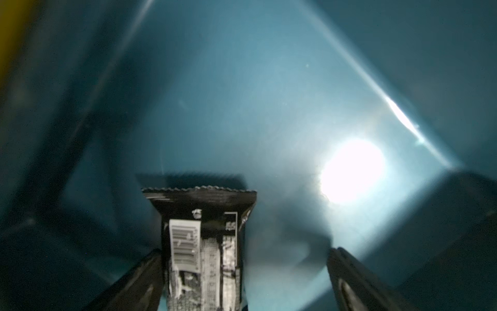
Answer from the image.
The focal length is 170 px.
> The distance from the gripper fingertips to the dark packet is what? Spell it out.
three centimetres
